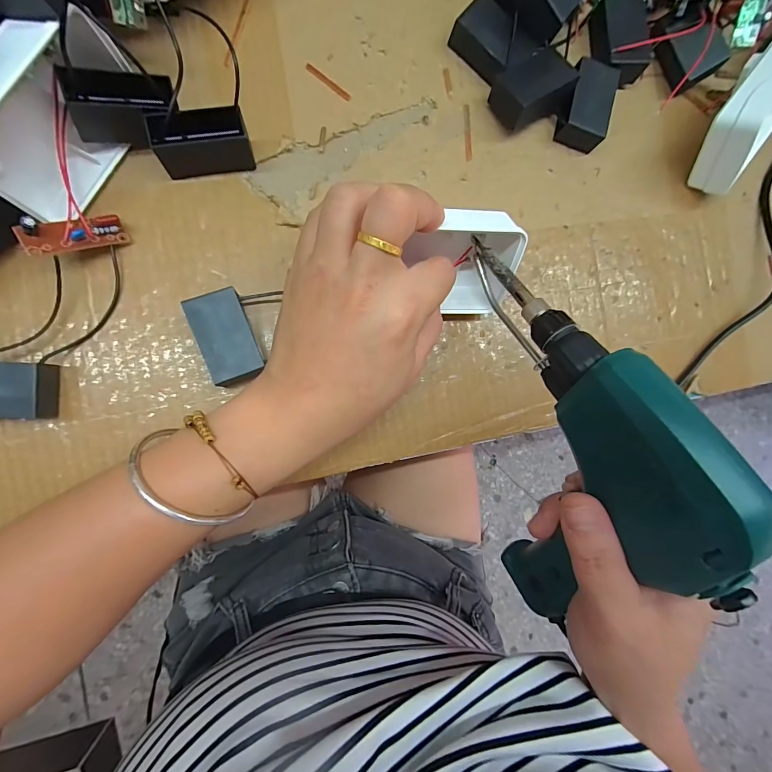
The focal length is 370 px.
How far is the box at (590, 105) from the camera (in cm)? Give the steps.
Edges: (605, 64), (574, 150)
Physical size ≈ 6.1 cm
Size in the image = √((605 - 574)² + (150 - 64)²) = 91 px
Distance = focal length × physical size / size in the image = 370 × 6.1 / 91 = 24.8 cm
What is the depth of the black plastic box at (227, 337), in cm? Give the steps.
Edges: (207, 293), (241, 381)
Physical size ≈ 5.3 cm
Size in the image = √((241 - 207)² + (381 - 293)²) = 94 px
Distance = focal length × physical size / size in the image = 370 × 5.3 / 94 = 20.9 cm
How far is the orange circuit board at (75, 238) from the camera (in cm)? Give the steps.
Edges: (17, 241), (126, 230)
Physical size ≈ 5.5 cm
Size in the image = √((126 - 17)² + (241 - 230)²) = 110 px
Distance = focal length × physical size / size in the image = 370 × 5.5 / 110 = 18.5 cm
